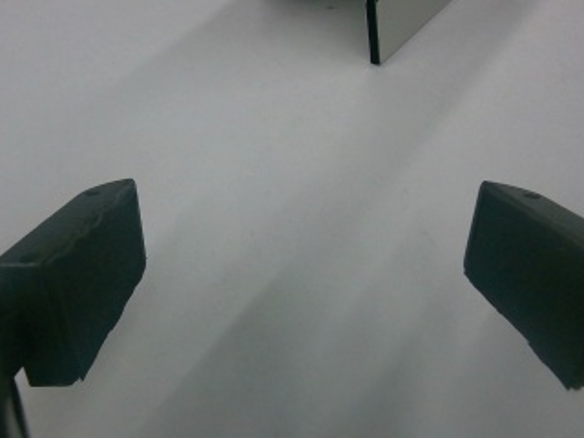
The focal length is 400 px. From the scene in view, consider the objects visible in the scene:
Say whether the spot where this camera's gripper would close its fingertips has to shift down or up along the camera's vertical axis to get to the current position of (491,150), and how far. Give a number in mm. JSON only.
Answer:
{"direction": "up", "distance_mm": 23}

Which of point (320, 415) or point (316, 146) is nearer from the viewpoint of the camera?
point (320, 415)

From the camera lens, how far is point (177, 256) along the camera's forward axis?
5.44 inches

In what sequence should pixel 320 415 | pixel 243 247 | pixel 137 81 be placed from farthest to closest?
pixel 137 81
pixel 243 247
pixel 320 415

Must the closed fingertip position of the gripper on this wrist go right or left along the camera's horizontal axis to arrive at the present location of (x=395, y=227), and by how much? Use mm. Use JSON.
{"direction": "right", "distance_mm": 35}

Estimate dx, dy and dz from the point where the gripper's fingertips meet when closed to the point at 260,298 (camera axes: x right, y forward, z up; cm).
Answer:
(-1.2, 2.1, -3.0)

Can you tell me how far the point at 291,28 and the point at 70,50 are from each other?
121mm

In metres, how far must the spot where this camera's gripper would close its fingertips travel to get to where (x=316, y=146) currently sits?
0.063

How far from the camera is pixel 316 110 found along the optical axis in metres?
0.177

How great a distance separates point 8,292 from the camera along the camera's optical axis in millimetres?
63

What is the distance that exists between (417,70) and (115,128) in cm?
14.2

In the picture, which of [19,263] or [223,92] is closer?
[19,263]

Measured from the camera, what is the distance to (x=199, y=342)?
0.397 ft

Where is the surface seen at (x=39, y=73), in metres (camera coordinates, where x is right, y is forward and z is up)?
(-0.132, 0.201, 0.076)

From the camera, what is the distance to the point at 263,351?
11.9 centimetres

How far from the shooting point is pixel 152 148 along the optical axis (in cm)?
16.8

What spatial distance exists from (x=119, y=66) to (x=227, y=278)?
0.138 meters

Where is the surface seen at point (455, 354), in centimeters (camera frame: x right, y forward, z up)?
(4.8, 11.7, -4.0)

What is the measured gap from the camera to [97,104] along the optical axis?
185mm

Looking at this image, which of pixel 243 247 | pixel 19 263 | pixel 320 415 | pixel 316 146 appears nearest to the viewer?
pixel 19 263

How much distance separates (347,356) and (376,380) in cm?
1.0

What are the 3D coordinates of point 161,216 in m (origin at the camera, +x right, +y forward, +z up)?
(-0.049, 0.148, 0.001)

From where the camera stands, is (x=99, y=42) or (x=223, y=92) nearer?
(x=223, y=92)

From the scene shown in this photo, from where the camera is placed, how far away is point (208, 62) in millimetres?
199

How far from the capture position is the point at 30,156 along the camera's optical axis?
0.551ft

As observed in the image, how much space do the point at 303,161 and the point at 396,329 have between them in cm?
7.4

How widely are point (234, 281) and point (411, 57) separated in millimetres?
142
